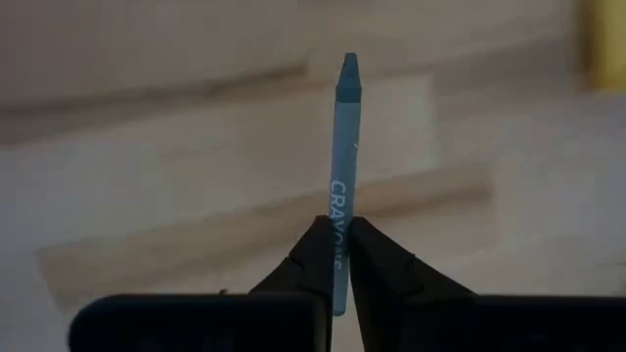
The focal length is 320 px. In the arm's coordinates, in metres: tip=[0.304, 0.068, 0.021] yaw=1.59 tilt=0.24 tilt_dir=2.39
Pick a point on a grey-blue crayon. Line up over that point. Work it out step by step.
Grey-blue crayon: at (348, 86)
Where the gripper would land: (325, 208)
Gap right in the image ≈ -0.002 m
Gap up in the image ≈ 0.048 m
Image right, in the arm's axes = (cos(yaw), sin(yaw)) = (cos(1.59), sin(1.59)) = (-0.019, 1.000)
Image up, in the arm's axes = (-sin(yaw), cos(yaw)) = (-1.000, -0.019)
Move = gap right * image right + gap up * image up = -0.002 * (-0.019, 1.000) + 0.048 * (-1.000, -0.019) = (-0.048, -0.003) m
Goal = tip + move = (0.304, 0.068) + (-0.048, -0.003) = (0.256, 0.065) m
Length of the move = sqrt((-0.048)^2 + (-0.003)^2) = 0.048 m
Lined up to begin with (within 0.02 m)? 0.048 >= 0.02, so no
